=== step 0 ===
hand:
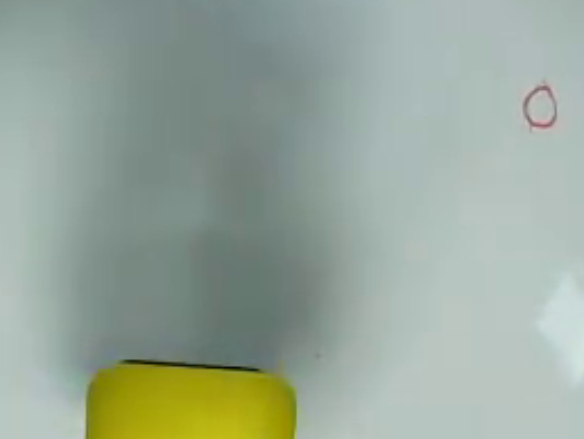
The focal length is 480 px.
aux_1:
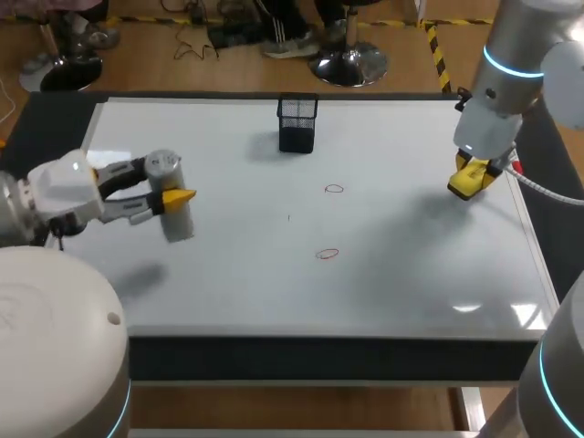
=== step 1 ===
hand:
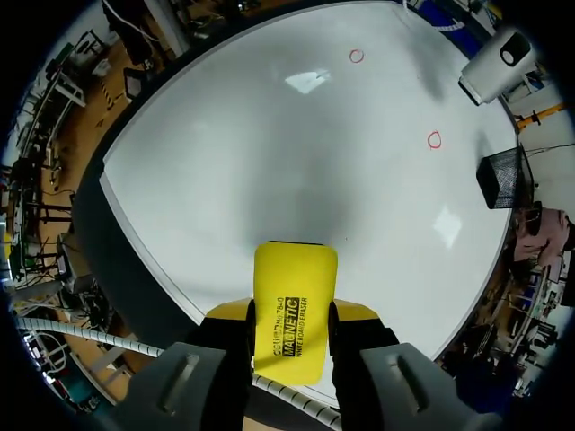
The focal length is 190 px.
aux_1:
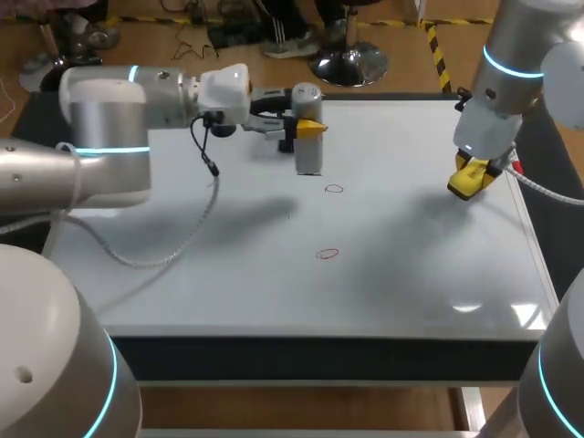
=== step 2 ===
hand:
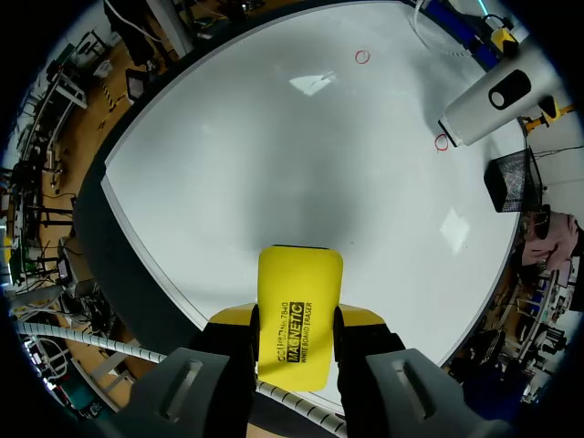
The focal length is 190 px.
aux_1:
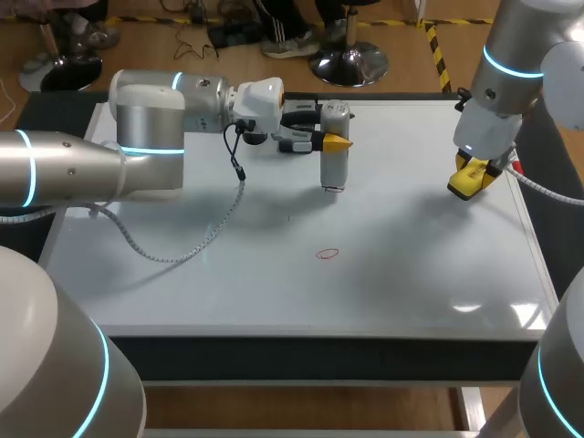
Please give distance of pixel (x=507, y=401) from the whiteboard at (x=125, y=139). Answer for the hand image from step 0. 20.3 cm
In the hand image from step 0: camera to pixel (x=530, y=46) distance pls 24.8 cm
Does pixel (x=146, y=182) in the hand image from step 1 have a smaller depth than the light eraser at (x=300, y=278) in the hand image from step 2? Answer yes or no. no
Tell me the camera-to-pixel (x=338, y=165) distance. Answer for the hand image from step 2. 17.6 cm
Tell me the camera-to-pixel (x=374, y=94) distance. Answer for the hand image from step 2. 17.9 cm
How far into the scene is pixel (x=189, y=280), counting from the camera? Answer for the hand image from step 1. 16.7 cm
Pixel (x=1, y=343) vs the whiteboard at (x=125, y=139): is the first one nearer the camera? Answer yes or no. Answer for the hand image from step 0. yes
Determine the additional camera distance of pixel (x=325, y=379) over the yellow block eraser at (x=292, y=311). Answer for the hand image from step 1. 8.1 cm
